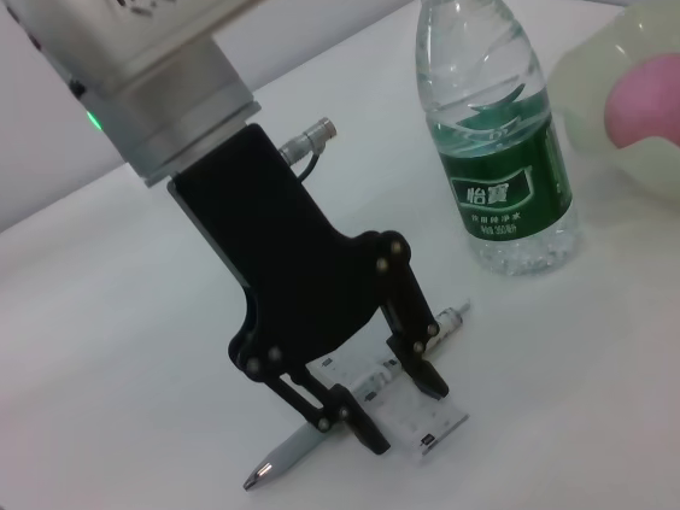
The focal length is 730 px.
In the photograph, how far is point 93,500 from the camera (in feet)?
1.31

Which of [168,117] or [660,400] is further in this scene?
[660,400]

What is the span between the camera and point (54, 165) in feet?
2.61

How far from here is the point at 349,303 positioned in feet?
0.96

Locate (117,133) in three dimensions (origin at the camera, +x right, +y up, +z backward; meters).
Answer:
(-0.077, 0.042, -0.256)

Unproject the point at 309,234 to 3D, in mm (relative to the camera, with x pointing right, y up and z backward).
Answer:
(-12, 8, -279)

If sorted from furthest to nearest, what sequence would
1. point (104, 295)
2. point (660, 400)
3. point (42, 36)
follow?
point (104, 295), point (660, 400), point (42, 36)

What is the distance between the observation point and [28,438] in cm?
46.8

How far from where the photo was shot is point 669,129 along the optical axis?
1.298ft

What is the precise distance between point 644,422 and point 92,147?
0.67m

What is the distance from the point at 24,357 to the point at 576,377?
0.41 metres

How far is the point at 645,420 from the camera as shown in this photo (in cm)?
30.6

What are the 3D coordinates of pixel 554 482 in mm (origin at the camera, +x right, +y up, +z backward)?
(87, -93, -300)

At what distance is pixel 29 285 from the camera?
65.2 cm

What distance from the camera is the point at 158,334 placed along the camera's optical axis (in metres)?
0.51

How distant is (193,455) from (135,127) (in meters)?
0.21

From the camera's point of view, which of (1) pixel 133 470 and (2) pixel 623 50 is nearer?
(1) pixel 133 470

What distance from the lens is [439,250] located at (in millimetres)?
457

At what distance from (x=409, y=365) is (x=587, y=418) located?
0.263 ft

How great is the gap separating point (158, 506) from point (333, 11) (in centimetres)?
63.7

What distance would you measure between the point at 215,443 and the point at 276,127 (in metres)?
0.40

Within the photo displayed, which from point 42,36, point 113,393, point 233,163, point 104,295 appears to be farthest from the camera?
point 104,295

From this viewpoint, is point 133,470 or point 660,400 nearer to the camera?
point 660,400
